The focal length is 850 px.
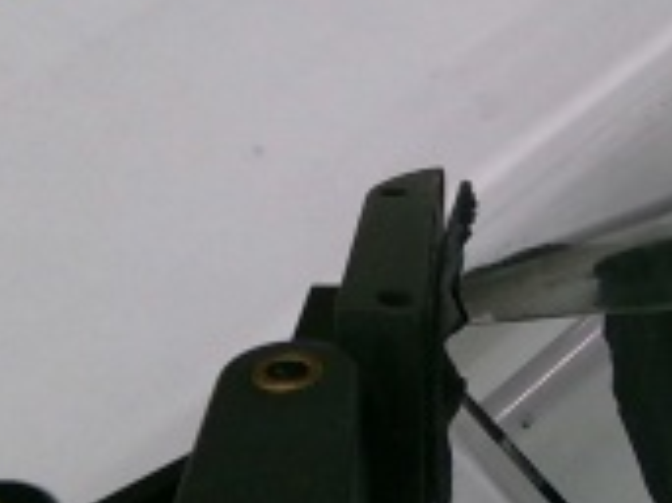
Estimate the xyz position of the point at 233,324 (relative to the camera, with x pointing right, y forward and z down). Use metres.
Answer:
(-0.024, 0.217, 0.018)

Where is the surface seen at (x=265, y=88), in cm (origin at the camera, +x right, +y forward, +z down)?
(-1.9, 24.8, -4.7)

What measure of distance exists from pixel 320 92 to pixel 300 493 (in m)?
0.191

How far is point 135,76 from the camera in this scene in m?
0.260

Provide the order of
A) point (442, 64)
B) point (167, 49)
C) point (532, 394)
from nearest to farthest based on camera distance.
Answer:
point (532, 394)
point (442, 64)
point (167, 49)

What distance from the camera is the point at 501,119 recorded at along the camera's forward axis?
228mm

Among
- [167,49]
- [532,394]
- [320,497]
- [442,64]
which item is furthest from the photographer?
[167,49]

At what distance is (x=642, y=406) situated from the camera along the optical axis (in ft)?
0.314

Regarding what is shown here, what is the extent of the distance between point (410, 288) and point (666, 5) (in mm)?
189

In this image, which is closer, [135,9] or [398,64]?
[398,64]

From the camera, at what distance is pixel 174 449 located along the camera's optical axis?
0.206m

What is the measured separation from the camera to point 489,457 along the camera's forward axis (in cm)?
18.8

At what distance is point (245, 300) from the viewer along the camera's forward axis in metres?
0.219

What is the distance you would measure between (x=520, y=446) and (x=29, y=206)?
148mm

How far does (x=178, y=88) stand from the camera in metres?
0.254

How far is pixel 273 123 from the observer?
9.52 inches

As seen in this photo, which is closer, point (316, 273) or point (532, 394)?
point (532, 394)

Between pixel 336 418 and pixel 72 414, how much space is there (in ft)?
0.521

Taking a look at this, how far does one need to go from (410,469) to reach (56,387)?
154 millimetres

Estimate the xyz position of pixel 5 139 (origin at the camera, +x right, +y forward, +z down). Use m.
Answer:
(-0.092, 0.258, -0.032)

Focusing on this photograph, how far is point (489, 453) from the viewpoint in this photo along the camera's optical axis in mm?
188

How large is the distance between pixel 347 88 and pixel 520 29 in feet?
0.174

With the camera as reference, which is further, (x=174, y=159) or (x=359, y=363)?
(x=174, y=159)
